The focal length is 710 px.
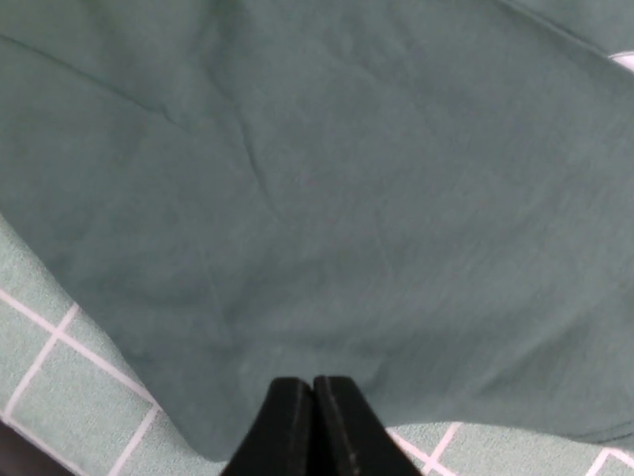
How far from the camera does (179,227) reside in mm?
270

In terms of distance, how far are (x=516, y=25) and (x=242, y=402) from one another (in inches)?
6.74

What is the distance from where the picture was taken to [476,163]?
0.25 m

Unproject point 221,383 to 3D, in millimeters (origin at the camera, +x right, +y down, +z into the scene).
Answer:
(-36, 54, 267)

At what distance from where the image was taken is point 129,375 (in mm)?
272

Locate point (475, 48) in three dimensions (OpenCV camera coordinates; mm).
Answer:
(57, -69, 264)

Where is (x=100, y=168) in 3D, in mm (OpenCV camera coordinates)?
(-83, -27, 274)

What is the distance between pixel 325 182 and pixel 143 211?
0.232 feet

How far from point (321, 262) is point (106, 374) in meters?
0.09

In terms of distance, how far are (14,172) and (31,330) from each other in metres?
0.06

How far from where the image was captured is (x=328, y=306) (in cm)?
26.3

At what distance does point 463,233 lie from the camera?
0.839 feet

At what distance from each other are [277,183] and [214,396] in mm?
83

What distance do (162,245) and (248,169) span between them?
0.143 feet

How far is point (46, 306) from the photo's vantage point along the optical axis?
27.4 centimetres

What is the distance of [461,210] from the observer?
10.05 inches

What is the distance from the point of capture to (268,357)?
0.876 feet

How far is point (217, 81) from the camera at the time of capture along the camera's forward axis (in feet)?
0.89
